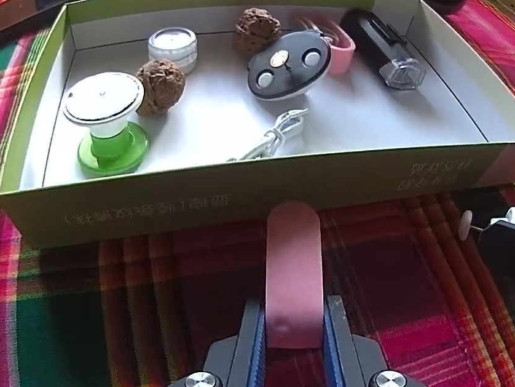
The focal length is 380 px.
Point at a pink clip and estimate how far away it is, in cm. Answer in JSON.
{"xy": [293, 255], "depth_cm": 11.8}
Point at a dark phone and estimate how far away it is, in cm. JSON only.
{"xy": [34, 8], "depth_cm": 21.3}
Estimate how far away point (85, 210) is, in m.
0.114
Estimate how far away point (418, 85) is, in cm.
22.3
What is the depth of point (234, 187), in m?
0.127
